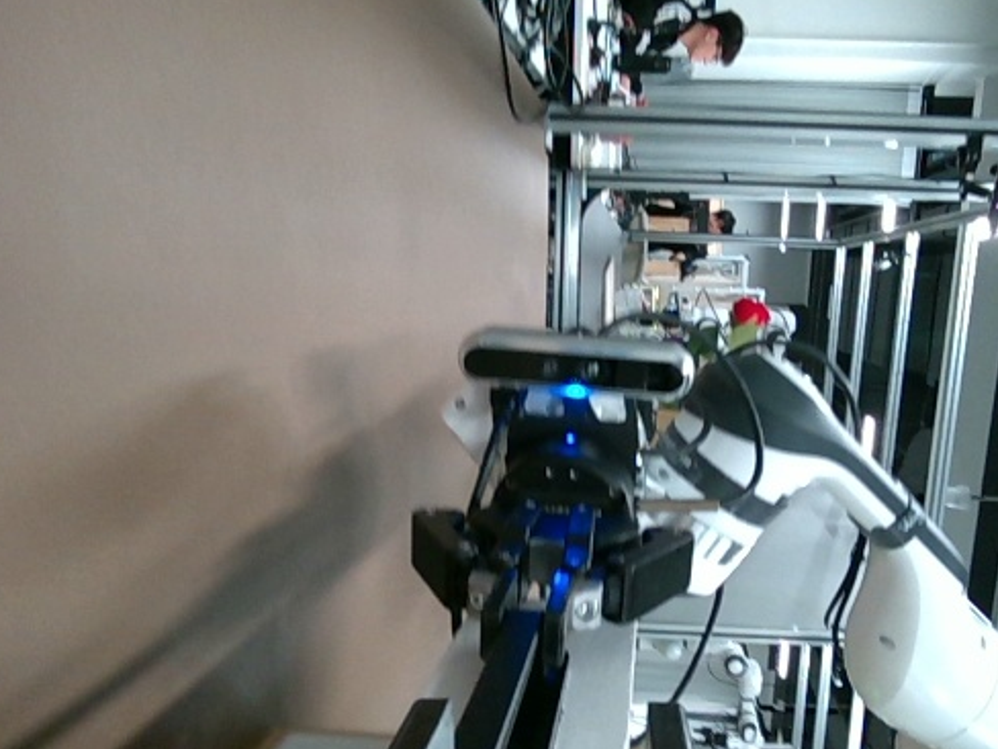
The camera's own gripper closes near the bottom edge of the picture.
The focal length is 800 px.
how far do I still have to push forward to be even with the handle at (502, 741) The forward offset of the handle at (502, 741) from the gripper's fingertips along the gripper's axis is 3.8 centimeters.
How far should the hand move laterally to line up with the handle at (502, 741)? The horizontal offset in the image from the tool tip to the handle at (502, 741) is 1.5 centimeters left.
